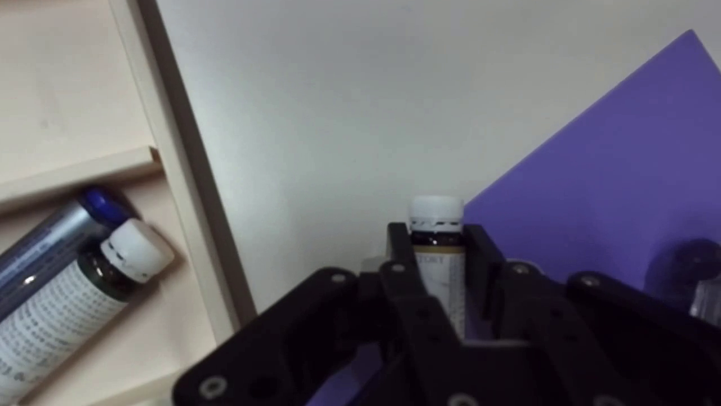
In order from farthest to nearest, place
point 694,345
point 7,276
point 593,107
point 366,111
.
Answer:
1. point 593,107
2. point 366,111
3. point 7,276
4. point 694,345

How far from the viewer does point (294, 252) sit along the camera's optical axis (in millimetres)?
179

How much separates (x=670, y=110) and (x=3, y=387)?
0.315 m

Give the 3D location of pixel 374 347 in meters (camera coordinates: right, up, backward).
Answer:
(0.005, -0.062, -0.181)

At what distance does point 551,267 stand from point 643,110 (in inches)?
3.87

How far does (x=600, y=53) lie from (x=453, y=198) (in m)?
0.124

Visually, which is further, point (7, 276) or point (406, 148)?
point (406, 148)

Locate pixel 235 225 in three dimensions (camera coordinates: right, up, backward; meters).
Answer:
(-0.054, -0.009, -0.176)

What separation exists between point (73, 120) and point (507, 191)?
188 mm

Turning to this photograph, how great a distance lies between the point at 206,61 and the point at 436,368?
15.9 cm

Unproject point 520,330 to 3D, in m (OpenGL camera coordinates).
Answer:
(0.041, -0.033, -0.108)

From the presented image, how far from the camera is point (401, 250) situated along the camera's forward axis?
5.62 inches

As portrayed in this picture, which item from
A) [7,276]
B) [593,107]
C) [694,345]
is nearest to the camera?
[694,345]

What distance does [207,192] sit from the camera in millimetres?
171

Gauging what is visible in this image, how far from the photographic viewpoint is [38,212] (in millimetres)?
158

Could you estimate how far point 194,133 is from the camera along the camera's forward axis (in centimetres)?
17.2

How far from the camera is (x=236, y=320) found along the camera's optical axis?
167mm

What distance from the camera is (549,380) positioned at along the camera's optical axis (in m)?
0.083

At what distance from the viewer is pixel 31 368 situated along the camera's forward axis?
14.3 centimetres

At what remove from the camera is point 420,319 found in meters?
0.095

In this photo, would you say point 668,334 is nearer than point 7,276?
Yes

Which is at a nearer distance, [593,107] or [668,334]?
[668,334]

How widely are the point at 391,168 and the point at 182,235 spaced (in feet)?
0.307
